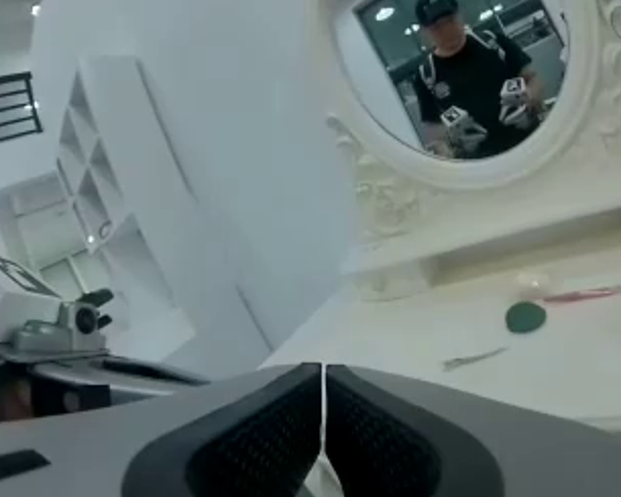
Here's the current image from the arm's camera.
1. How far does the point at column 123, row 265 lie from the point of view of this shot?
143.7 centimetres.
2. Between the point at column 560, row 208 and the point at column 129, row 278, which is at greater depth?
The point at column 129, row 278.
3. Estimate the distance that separates the point at column 558, row 27 and the point at column 129, row 278.
181.3 centimetres.
4. Tell me the distance from the viewpoint to the point at column 558, row 27.
34.8 centimetres.
5. The point at column 567, row 66 is how far from the camera?
36.6 centimetres.
6. From this vantage point, how far off is the point at column 80, row 123?
110.4 centimetres.
7. Find out if the point at column 314, row 383 is farther than 20 centimetres from the camera
No.
